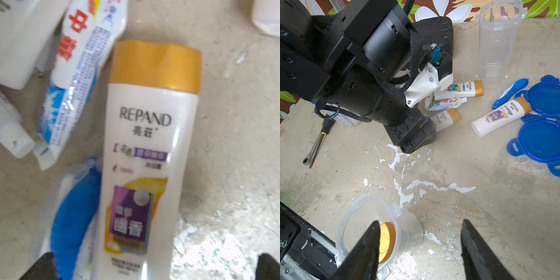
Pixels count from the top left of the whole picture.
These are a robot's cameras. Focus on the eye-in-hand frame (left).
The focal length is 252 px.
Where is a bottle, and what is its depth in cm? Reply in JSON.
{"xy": [148, 138], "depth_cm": 10.8}
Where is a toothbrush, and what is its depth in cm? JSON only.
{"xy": [70, 216], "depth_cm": 12.1}
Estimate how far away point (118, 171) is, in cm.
11.1
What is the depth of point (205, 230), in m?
0.135
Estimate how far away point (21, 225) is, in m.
0.140
